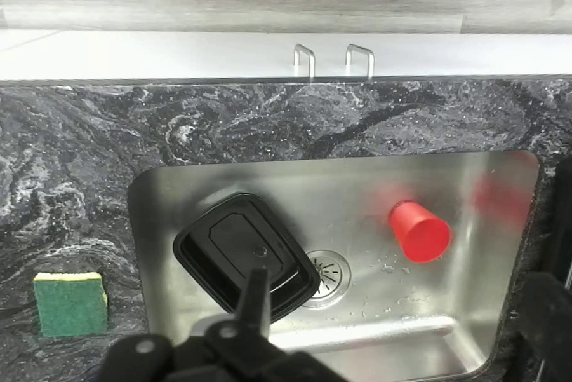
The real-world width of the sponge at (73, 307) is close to 77 mm.
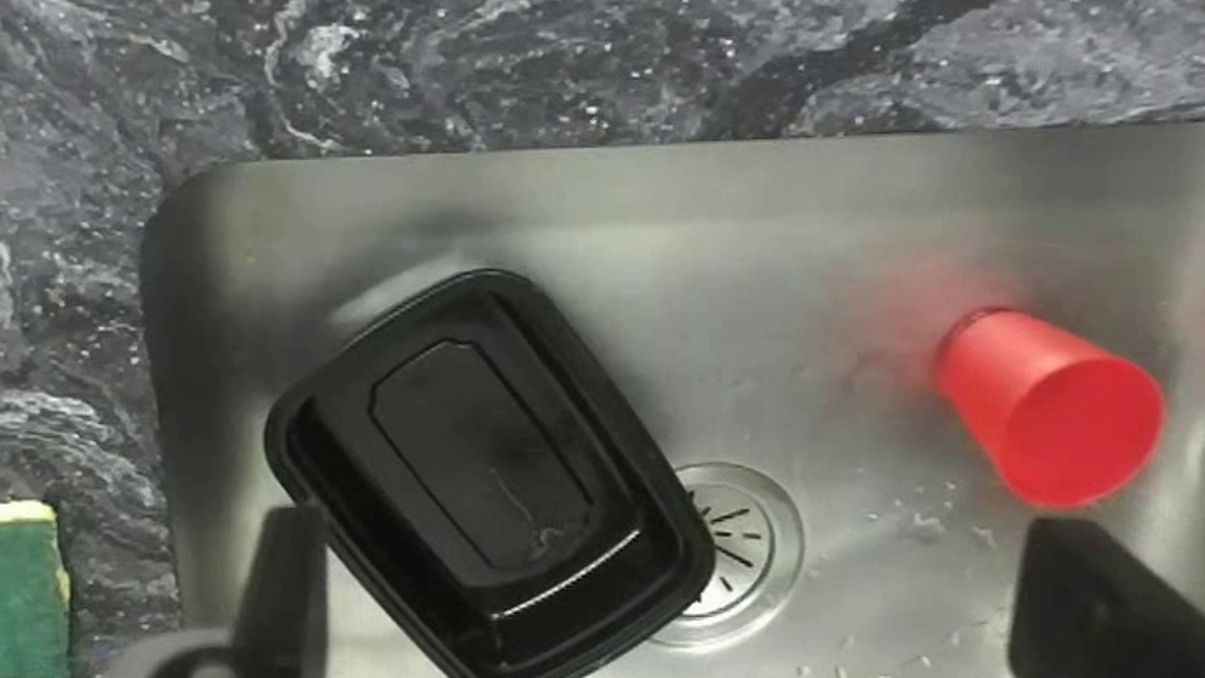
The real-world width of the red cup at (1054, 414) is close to 74 mm.
